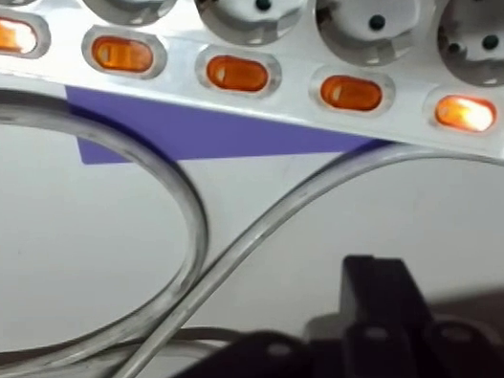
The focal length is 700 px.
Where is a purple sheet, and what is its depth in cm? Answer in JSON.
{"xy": [249, 131], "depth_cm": 30.2}
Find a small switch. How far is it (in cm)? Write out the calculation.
Location: (464, 114)
Edge pixels: (434, 109), (496, 118)
Size in pixels = sqrt((496 - 434)^2 + (118 - 109)^2) = 63 px
Actual size ≈ 2.3 cm
Distance from the camera = focal length * actual size / size in pixels = 700 * 2.3 / 63 = 25.6 cm
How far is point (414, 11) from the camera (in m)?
0.251
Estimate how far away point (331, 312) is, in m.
0.351
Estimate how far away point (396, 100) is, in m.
0.255
